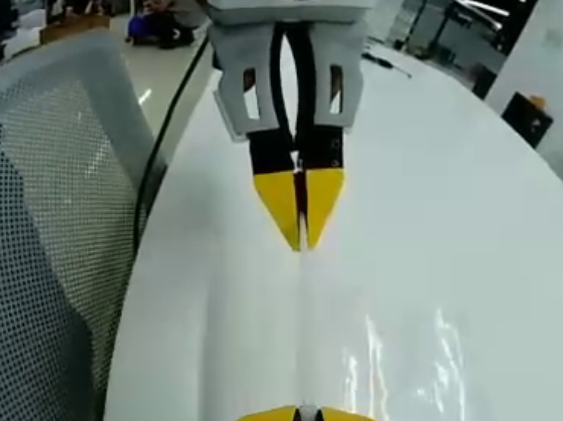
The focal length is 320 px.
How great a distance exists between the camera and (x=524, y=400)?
0.205 meters

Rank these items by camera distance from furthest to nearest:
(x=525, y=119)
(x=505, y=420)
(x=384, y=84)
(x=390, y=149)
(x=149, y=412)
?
1. (x=525, y=119)
2. (x=384, y=84)
3. (x=390, y=149)
4. (x=505, y=420)
5. (x=149, y=412)

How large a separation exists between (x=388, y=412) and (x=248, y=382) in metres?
0.102

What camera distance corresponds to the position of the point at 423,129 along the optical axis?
62.8 centimetres

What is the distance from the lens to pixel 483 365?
230mm

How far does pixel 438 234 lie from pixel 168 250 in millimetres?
303

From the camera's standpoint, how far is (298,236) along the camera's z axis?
20.8 cm

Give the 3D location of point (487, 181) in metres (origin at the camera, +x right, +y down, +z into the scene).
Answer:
(0.405, -0.070, 0.543)

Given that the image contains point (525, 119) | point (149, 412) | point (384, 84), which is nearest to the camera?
point (149, 412)

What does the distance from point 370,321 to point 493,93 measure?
314.7 centimetres

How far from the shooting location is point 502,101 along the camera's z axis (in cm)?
230.4

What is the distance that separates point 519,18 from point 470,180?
330.6cm

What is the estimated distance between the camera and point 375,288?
270 millimetres

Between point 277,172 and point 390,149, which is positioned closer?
point 277,172

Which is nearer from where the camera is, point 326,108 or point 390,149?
point 326,108

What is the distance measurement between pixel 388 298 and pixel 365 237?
0.072 metres

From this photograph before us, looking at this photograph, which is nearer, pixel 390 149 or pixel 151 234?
pixel 151 234

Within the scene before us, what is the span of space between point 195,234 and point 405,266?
0.203 meters

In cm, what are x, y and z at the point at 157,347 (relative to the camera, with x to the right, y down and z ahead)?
(-8.3, 8.7, 18.6)

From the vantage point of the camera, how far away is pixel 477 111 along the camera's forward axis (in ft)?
3.491

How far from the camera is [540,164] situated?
90.3cm

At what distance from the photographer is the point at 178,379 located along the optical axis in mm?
174

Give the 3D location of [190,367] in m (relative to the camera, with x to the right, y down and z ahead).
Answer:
(-0.060, 0.098, 0.182)
